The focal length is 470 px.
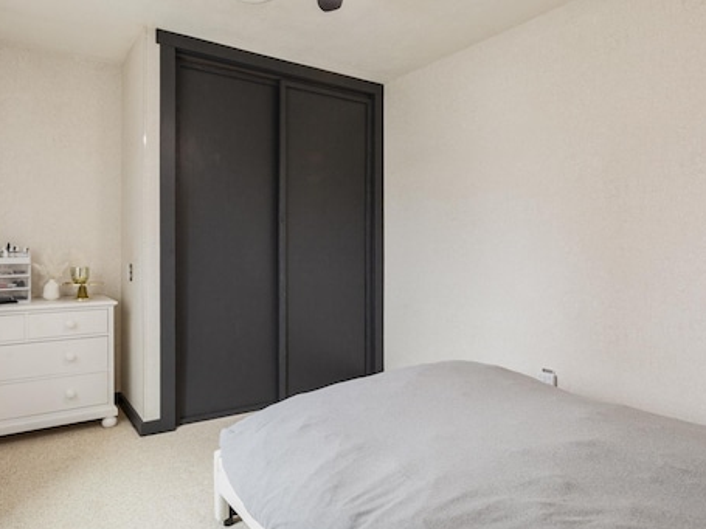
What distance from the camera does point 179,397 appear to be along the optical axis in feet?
9.56

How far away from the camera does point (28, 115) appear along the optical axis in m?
2.83

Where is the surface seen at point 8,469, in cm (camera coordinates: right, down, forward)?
(-173, 103, 220)

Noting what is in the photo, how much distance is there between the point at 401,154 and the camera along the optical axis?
360 cm

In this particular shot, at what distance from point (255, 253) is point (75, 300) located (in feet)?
3.92

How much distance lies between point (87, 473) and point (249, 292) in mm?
1428

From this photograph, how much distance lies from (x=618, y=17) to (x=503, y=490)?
2.30 metres

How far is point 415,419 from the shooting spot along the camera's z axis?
1581mm

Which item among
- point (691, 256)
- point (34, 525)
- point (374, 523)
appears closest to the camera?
point (374, 523)

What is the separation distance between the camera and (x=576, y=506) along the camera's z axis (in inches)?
44.5

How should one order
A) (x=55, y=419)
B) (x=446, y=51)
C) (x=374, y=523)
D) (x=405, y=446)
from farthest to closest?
1. (x=446, y=51)
2. (x=55, y=419)
3. (x=405, y=446)
4. (x=374, y=523)

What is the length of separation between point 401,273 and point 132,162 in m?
2.06

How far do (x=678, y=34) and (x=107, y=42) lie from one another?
306cm

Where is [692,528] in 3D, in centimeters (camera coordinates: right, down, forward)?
(71, 56, 108)

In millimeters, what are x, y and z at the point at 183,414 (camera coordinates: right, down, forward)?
(-1093, 964, 2924)

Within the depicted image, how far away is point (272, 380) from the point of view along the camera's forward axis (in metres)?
3.31

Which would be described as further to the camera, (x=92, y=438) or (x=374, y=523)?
(x=92, y=438)

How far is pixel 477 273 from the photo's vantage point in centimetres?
306

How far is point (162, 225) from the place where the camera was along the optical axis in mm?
2721

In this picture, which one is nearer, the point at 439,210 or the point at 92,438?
the point at 92,438

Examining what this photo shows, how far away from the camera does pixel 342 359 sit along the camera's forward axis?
364 centimetres

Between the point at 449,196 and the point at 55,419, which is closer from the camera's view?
the point at 55,419

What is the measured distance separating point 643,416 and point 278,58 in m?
2.82
